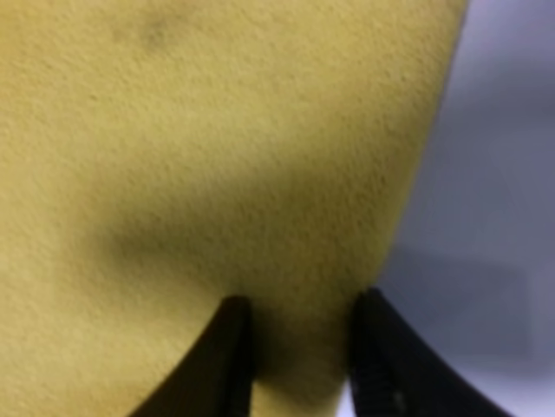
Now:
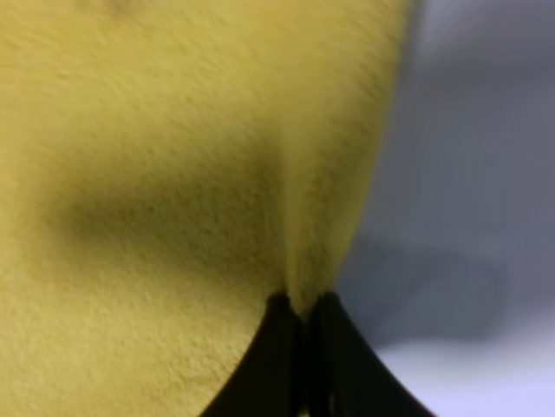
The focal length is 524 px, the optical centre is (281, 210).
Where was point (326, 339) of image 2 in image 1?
on the gripper
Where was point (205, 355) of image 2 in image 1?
out of view
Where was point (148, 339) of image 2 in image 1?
out of view
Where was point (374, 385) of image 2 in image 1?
on the gripper
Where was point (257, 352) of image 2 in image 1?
on the gripper
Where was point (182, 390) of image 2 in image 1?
out of view
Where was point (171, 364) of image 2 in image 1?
out of view
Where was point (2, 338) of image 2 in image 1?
out of view
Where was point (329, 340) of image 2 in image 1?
on the gripper
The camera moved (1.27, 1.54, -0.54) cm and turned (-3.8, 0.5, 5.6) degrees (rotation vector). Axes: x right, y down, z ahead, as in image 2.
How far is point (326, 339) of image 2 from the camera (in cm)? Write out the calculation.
In image 1: it moves with the camera, so can't triangulate
Depth by eye ≈ 10.3 cm
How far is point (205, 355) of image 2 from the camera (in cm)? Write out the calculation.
In image 1: out of view, so can't triangulate
Depth by eye ≈ 11.6 cm
